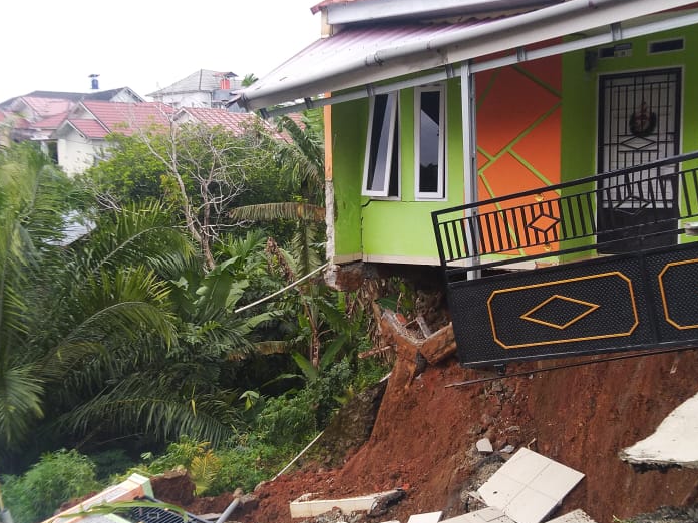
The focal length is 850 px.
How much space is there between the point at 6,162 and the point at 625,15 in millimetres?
9822

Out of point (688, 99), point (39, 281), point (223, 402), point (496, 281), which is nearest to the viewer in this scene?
point (496, 281)

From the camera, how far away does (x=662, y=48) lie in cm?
919

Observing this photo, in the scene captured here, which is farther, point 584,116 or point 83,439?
point 83,439

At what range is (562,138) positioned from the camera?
949cm

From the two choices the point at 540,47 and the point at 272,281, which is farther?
the point at 272,281

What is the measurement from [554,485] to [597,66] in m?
4.77

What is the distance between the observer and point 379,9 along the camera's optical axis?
11.1 meters

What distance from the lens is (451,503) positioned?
897 cm

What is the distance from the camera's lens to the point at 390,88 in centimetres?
936

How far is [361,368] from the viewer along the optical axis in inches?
575

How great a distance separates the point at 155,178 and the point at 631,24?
1840 cm

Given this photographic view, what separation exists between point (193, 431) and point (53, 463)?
2617 mm

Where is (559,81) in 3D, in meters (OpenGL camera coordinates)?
(2.37, 2.03, -9.61)

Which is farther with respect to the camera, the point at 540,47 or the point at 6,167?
the point at 6,167

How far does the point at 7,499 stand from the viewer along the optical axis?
34.7 ft

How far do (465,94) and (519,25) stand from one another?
39.0 inches

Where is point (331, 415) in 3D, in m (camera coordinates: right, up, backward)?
(-0.29, -2.55, -13.88)

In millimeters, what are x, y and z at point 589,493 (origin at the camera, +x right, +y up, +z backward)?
(2322, -2243, -8027)

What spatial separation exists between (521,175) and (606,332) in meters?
3.28

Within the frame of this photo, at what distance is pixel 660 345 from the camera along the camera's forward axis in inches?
261

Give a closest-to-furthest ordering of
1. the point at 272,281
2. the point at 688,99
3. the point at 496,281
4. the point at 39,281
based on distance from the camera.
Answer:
the point at 496,281
the point at 688,99
the point at 39,281
the point at 272,281

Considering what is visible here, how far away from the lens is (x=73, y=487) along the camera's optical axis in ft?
35.7
